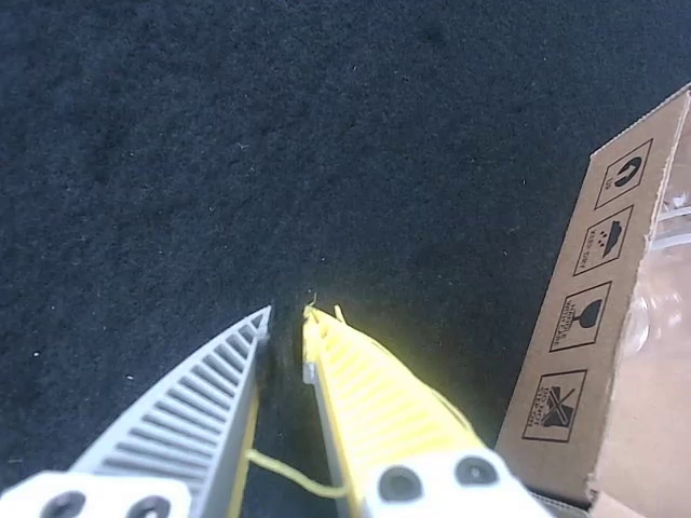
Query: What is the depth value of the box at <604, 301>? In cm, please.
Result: around 15.3 centimeters
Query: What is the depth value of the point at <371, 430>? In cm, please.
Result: around 9.2 centimeters
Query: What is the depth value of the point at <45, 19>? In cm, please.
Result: around 18.6 centimeters
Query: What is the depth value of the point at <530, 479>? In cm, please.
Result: around 14.3 centimeters
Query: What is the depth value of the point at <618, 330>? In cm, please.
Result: around 13.9 centimeters
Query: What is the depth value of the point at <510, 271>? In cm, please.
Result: around 19.5 centimeters
